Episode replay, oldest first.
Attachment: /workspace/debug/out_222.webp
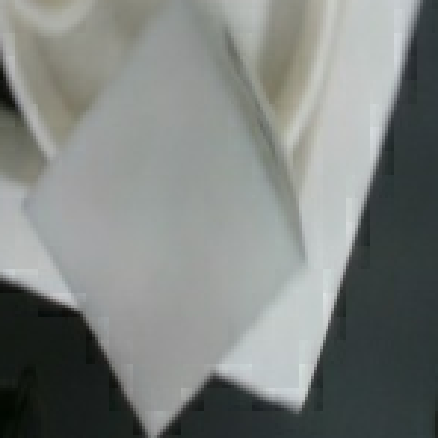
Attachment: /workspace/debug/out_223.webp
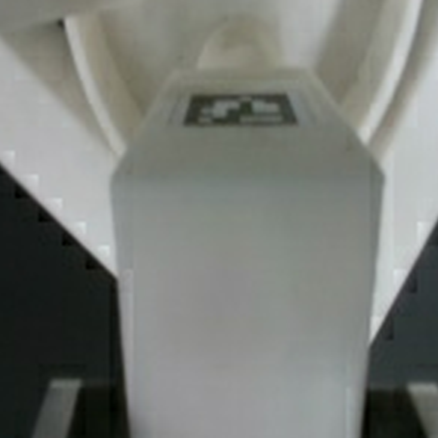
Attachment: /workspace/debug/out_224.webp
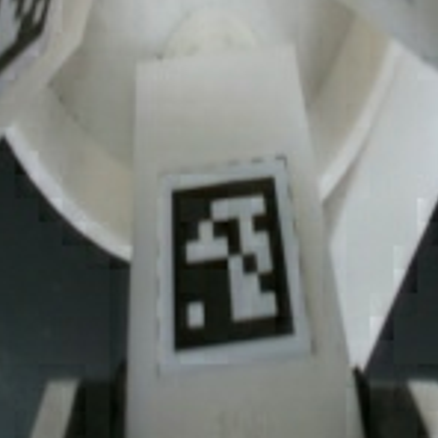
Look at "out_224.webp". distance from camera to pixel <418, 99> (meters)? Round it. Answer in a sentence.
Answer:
From the look of it, pixel <418, 99> is 0.11 meters from the camera.
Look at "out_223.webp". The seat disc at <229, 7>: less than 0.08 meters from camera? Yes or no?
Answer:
No.
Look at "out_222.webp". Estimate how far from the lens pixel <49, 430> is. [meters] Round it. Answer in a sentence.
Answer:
From the look of it, pixel <49, 430> is 0.20 meters from the camera.
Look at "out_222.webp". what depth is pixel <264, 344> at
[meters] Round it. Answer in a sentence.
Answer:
The range from the camera to pixel <264, 344> is 0.17 meters.
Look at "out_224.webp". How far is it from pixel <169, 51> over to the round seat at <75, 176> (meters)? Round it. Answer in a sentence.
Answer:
A straight line from pixel <169, 51> to the round seat at <75, 176> would be 0.03 meters long.
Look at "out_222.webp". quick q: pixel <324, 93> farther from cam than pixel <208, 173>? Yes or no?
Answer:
Yes.
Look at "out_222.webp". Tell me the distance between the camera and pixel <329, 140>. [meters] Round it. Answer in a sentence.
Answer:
The distance from the camera to pixel <329, 140> is 0.15 meters.
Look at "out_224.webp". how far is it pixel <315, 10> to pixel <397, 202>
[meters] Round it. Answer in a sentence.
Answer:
Between pixel <315, 10> and pixel <397, 202>, the distance is 0.04 meters.
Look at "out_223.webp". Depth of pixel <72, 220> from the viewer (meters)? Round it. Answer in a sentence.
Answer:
In camera coordinates, pixel <72, 220> has a depth of 0.15 meters.
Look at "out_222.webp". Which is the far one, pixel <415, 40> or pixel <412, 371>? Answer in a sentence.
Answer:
Between pixel <415, 40> and pixel <412, 371>, the one lying at greater depth is pixel <412, 371>.
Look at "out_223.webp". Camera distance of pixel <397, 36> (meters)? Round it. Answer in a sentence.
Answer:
The distance between the lens and pixel <397, 36> is 0.13 meters.
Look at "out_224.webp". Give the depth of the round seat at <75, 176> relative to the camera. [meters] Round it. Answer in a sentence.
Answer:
The photo places the round seat at <75, 176> at a depth of 0.12 meters.
